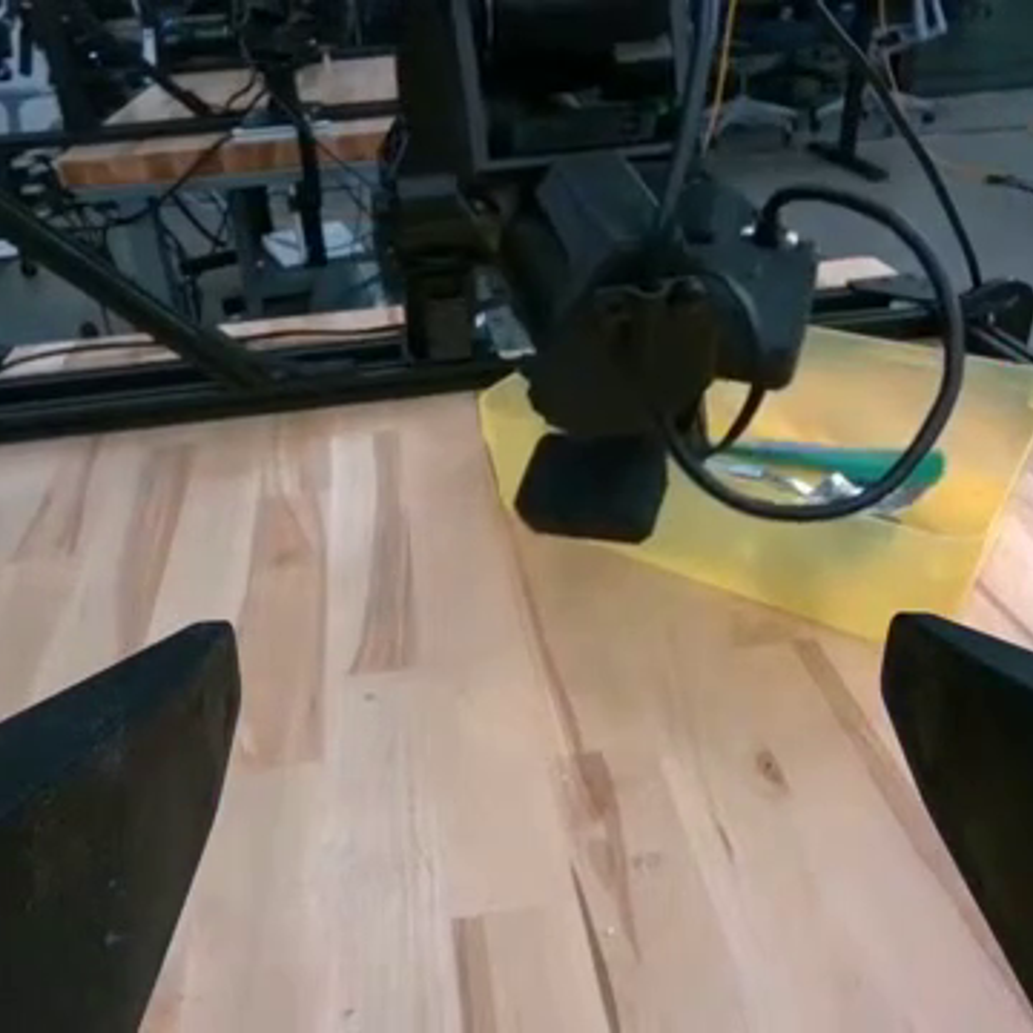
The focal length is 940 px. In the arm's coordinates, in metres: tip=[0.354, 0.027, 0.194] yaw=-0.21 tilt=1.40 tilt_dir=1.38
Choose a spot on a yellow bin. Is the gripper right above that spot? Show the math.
Yellow bin: pixel (847, 572)
Spot straight below the gripper: below the picture
Gap right in the picture ~ 0.122 m
Gap up in the picture ~ 0.252 m
Picture right, in the arm's axes = (cos(yaw), sin(yaw)) = (cos(-0.21), sin(-0.21)) = (0.978, -0.208)
Picture up, in the arm's axes = (-sin(yaw), cos(yaw)) = (0.208, 0.978)
Move = gap right * picture right + gap up * picture up = 0.122 * (0.978, -0.208) + 0.252 * (0.208, 0.978) = (0.172, 0.221) m
New position = tip + move = (0.354, 0.027) + (0.172, 0.221) = (0.526, 0.248) m
Distance to move = sqrt(0.172**2 + 0.221**2) = 0.280 m
Lined up (within 0.02 m)? 0.280 >= 0.02, so no
